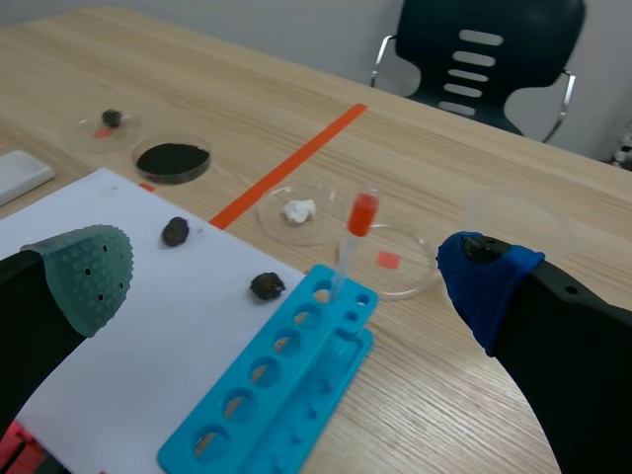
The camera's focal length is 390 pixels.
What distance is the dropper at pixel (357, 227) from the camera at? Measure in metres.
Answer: 0.20
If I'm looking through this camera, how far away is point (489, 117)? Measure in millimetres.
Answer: 1183
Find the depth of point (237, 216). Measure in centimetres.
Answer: 41
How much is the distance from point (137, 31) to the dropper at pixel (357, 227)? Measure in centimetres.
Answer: 77
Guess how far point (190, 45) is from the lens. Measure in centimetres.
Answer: 71
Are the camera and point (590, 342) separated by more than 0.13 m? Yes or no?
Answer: No
